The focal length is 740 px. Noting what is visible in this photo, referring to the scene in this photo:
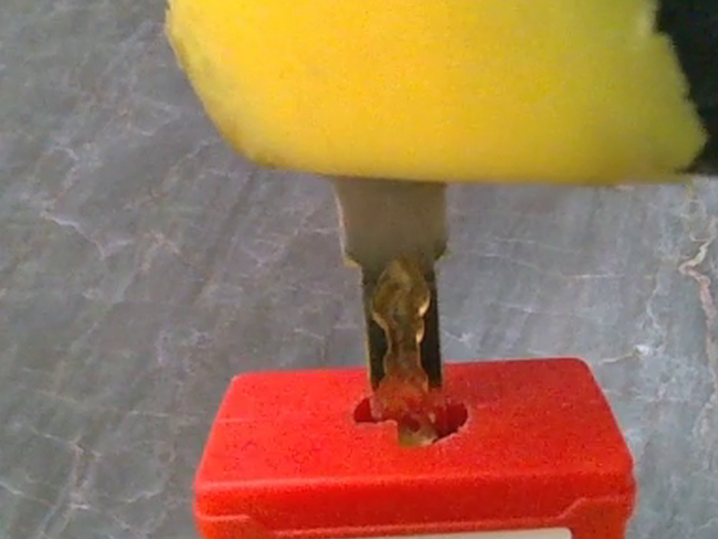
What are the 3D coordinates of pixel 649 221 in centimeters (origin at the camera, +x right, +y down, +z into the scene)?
(10.4, -1.7, 26.0)

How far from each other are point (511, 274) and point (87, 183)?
193 mm

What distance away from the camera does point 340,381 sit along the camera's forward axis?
7.6 cm

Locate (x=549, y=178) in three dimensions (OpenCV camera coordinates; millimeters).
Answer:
(11, -5, 42)

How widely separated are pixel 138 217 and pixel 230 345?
0.080 metres

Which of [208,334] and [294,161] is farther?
[208,334]

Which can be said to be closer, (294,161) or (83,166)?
(294,161)

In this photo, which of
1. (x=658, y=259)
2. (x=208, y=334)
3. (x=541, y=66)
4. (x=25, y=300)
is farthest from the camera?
(x=25, y=300)

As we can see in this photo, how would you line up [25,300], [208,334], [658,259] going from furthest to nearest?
[25,300], [208,334], [658,259]

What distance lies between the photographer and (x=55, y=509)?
10.24 inches

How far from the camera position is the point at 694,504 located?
20.8cm

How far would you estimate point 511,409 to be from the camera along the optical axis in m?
0.069

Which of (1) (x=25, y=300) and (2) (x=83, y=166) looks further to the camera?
(2) (x=83, y=166)

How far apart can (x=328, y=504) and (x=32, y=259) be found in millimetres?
295

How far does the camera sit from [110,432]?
0.271 meters

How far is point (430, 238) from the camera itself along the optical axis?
2.55 inches

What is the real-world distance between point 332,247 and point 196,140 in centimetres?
9.1

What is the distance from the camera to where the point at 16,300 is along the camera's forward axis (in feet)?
1.030

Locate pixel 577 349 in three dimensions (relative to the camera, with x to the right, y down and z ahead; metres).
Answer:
(0.073, 0.027, 0.242)

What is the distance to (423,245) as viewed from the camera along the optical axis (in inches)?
2.56

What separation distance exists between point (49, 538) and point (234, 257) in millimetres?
120

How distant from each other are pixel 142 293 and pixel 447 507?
0.256m

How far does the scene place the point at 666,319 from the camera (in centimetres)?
23.9
